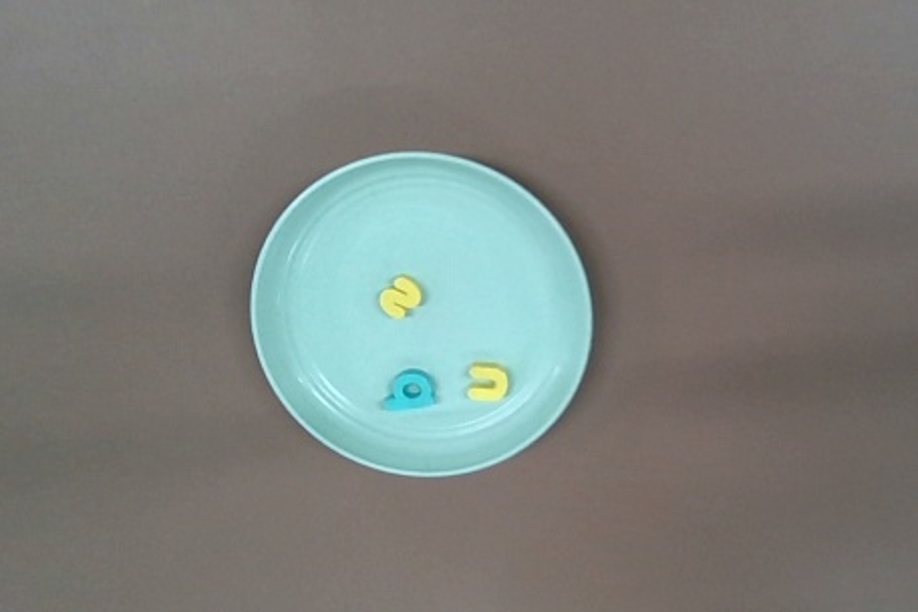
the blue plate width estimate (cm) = 19.7
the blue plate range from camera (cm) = 47.4
